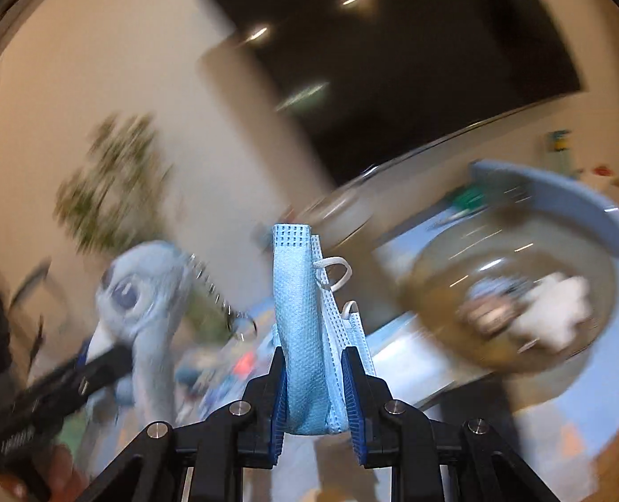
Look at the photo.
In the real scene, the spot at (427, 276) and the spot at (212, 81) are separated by 52.3 cm, point to point.
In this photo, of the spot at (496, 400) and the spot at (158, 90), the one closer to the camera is the spot at (496, 400).
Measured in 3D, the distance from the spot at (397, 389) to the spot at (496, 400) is 10.0 cm.
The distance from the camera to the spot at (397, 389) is 21.5 cm.
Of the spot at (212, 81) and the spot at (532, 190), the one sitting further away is the spot at (212, 81).
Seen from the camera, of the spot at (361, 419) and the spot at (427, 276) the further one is the spot at (427, 276).
